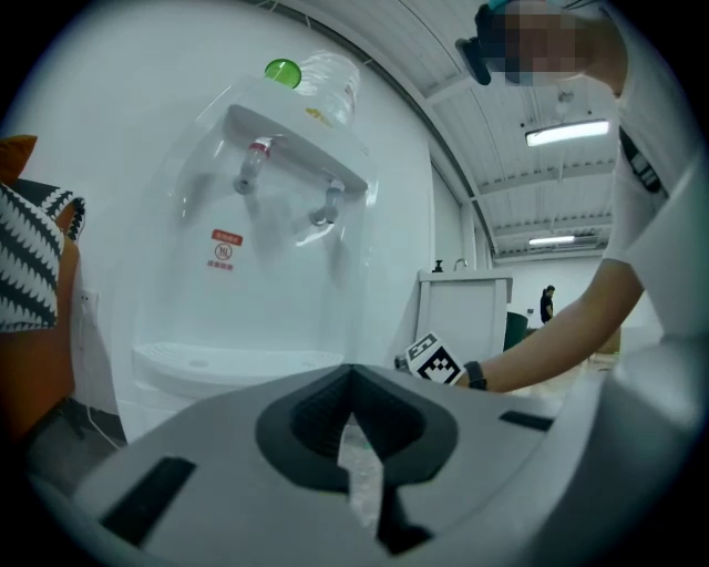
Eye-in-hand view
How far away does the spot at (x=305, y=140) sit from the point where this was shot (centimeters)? Roughly 19 cm.
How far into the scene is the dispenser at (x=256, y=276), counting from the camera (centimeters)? Roughly 18 cm.
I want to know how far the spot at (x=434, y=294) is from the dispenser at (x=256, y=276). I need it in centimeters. Roughly 94 cm.
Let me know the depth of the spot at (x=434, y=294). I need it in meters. Roughly 0.91 m.
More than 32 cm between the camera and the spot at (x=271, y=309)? No.
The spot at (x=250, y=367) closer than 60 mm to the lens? No.
